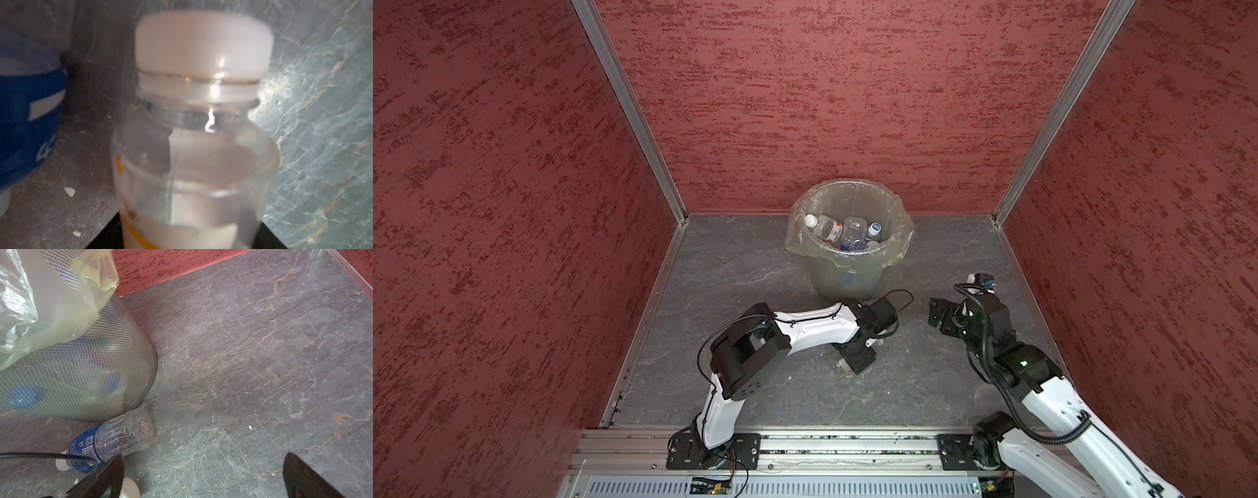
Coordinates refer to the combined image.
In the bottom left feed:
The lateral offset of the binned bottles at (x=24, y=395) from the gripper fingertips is 8 inches to the left.
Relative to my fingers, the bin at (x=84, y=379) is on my left.
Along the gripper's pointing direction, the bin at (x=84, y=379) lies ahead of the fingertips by 6 inches.
